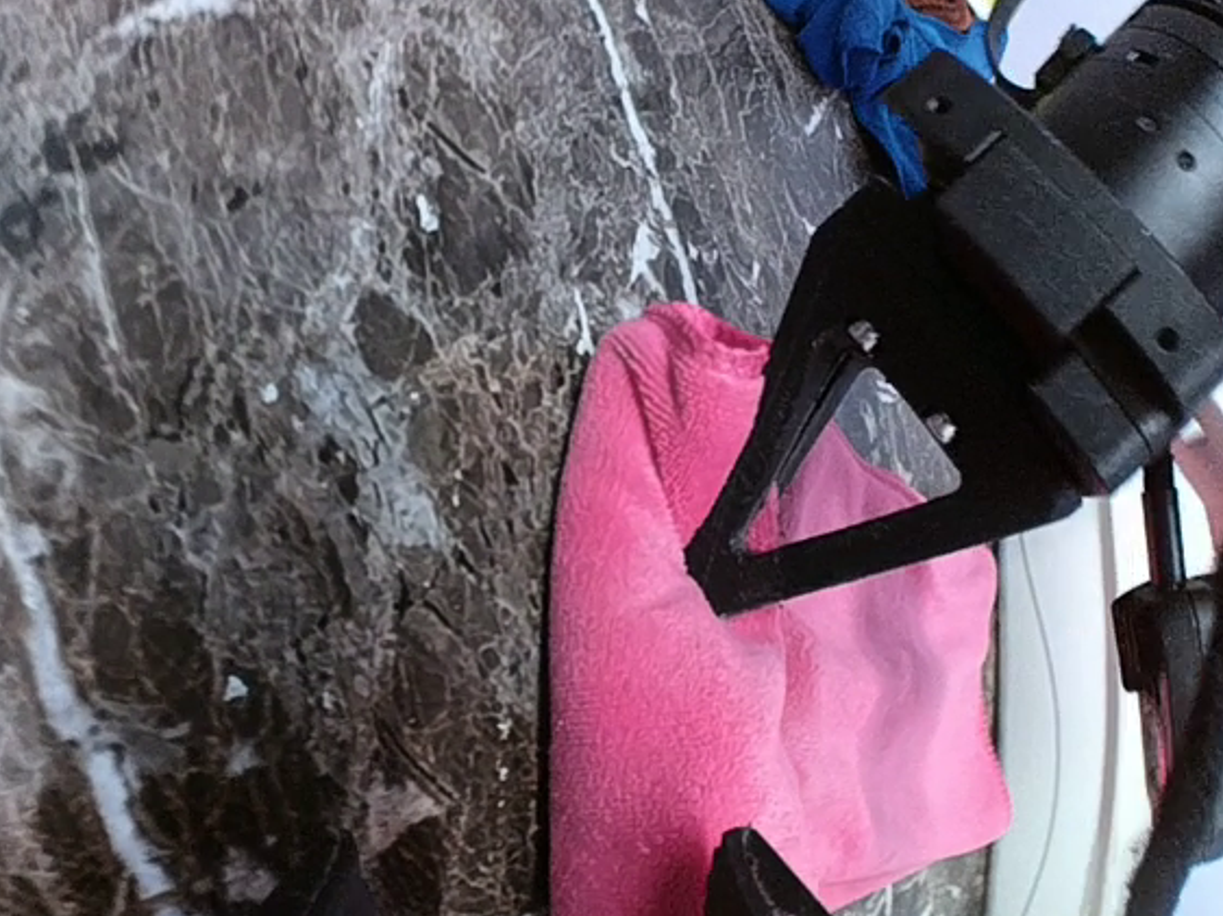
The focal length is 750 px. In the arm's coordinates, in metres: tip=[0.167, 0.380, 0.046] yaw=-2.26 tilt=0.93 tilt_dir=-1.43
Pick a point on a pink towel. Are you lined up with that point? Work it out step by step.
Pink towel: pixel (821, 721)
Spot straight below the gripper: (400, 816)
Offset right in the image ≈ 0.116 m
Offset up in the image ≈ 0.005 m
Image right, in the arm's axes = (cos(yaw), sin(yaw)) = (cos(-2.26), sin(-2.26)) = (-0.636, -0.772)
Image up, in the arm's axes = (-sin(yaw), cos(yaw)) = (0.772, -0.636)
Move = offset right × image right + offset up × image up = 0.116 × (-0.636, -0.772) + 0.005 × (0.772, -0.636) = (-0.070, -0.093) m
Goal = tip + move = (0.167, 0.380) + (-0.070, -0.093) = (0.097, 0.287) m
Distance to move = √((-0.070)² + (-0.093)²) = 0.116 m
Lined up (within 0.02 m)? 0.116 ≥ 0.02, so no
